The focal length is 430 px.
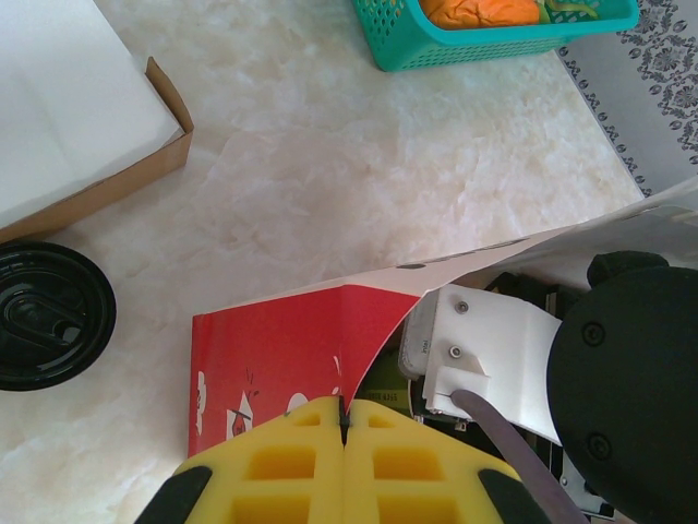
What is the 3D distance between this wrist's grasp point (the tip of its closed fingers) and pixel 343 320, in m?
0.024

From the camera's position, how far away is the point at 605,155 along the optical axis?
601mm

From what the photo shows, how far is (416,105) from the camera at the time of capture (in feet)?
1.526

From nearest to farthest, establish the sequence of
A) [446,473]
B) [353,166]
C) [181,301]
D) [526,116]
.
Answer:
[446,473]
[181,301]
[353,166]
[526,116]

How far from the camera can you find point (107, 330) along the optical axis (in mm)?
278

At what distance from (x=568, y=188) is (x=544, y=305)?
1.320 ft

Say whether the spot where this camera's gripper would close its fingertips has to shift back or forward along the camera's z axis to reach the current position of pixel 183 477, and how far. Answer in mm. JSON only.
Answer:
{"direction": "back", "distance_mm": 32}

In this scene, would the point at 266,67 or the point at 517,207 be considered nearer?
the point at 266,67

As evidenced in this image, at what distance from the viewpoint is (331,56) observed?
0.429 meters

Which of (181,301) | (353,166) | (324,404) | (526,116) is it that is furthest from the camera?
(526,116)

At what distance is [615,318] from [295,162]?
324 millimetres

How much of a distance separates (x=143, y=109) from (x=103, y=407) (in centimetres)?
20.8

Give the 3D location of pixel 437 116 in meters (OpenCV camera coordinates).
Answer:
(0.107, -0.166, 0.476)

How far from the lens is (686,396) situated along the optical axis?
0.090m

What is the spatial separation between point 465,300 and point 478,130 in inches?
14.51

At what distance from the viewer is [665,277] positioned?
9.6 centimetres

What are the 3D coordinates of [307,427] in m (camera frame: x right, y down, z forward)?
(-0.006, 0.029, 0.077)

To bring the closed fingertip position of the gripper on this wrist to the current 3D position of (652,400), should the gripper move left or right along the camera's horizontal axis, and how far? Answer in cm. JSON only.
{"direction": "right", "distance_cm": 6.9}

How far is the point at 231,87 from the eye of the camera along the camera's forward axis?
37.7cm

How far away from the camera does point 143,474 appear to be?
0.974ft

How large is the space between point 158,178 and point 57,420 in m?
0.185

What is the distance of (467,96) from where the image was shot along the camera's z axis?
50.3 cm

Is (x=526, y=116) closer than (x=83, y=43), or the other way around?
(x=83, y=43)

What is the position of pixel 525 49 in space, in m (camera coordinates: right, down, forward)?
(0.224, -0.263, 0.518)

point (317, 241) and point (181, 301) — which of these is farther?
point (317, 241)

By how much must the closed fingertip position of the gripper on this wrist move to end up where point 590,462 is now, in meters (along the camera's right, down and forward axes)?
(0.062, 0.015, 0.013)

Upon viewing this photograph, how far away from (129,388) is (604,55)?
745 millimetres
